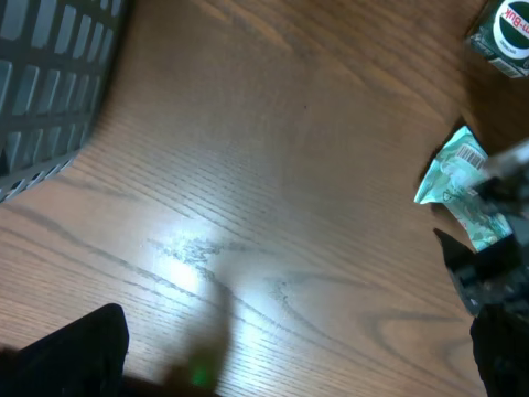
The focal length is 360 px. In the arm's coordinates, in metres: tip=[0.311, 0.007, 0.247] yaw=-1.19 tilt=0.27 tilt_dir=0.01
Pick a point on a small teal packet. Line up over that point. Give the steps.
Small teal packet: at (454, 174)
Where the gripper would land: (269, 180)
Error right in the image ≈ 0.182 m
Error up in the image ≈ 0.006 m
Image right, in the arm's axes = (cos(yaw), sin(yaw)) = (cos(-1.19), sin(-1.19)) = (0.372, -0.928)
Image up, in the arm's axes = (-sin(yaw), cos(yaw)) = (0.928, 0.372)
Move = error right × image right + error up × image up = 0.182 × (0.372, -0.928) + 0.006 × (0.928, 0.372) = (0.073, -0.167) m
Target = tip + move = (0.311, 0.007) + (0.073, -0.167) = (0.384, -0.160) m
Length of the move = √(0.073² + (-0.167)²) = 0.182 m
Lined up already (within 0.02 m)? 0.182 ≥ 0.02, so no
